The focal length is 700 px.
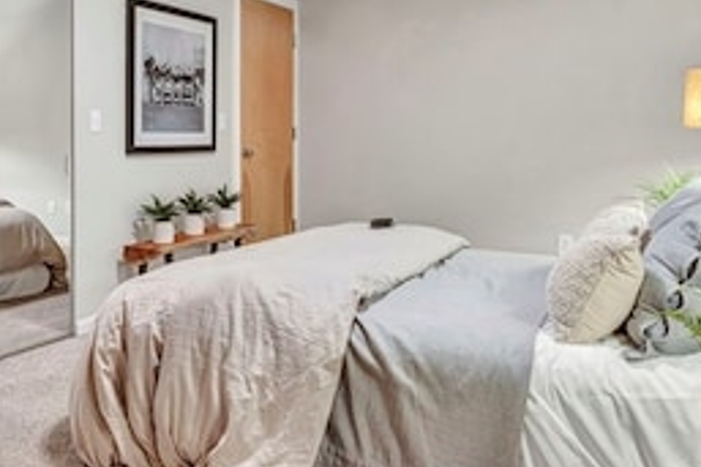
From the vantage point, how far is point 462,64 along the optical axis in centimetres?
480

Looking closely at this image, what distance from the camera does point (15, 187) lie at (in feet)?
10.4

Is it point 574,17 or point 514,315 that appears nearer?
point 514,315

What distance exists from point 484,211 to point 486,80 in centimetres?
86

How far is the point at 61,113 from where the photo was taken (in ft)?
11.0

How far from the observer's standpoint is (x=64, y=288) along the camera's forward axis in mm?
3449

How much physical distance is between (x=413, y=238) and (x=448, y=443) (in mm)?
1267

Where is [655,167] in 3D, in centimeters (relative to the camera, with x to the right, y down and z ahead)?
(169, -41, 442)

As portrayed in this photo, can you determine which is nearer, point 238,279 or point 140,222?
point 238,279

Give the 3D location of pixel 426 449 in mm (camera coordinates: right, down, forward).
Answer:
(169, 537, 1957)

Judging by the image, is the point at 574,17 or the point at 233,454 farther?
the point at 574,17

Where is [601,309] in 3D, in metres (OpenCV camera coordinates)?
(0.59, 0.17, 1.93)

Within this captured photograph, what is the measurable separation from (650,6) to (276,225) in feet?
9.10

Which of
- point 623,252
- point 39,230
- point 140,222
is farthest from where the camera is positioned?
point 140,222

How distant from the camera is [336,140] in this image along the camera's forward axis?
5256 millimetres

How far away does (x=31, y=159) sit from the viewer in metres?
3.22

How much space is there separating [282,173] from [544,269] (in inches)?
107

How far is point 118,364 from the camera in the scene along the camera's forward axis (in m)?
2.13

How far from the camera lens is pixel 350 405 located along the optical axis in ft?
6.69

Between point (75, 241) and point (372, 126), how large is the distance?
7.93 ft

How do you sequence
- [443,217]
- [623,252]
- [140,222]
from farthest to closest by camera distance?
[443,217] → [140,222] → [623,252]

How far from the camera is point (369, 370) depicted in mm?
2002

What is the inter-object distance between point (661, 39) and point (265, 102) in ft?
8.07
